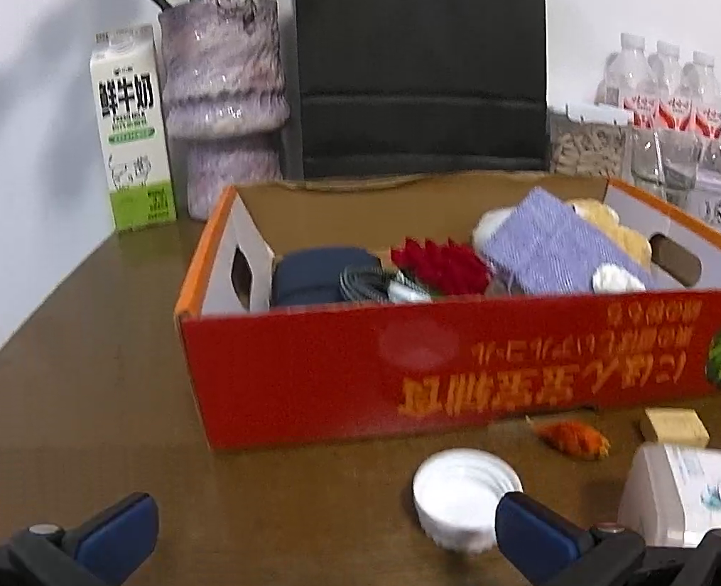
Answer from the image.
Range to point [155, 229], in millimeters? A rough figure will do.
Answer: about 559 mm
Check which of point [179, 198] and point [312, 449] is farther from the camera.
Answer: point [179, 198]
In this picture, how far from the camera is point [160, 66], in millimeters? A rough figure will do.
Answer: about 524 mm
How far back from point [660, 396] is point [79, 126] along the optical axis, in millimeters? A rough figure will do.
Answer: about 358 mm
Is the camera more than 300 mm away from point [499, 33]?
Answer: yes
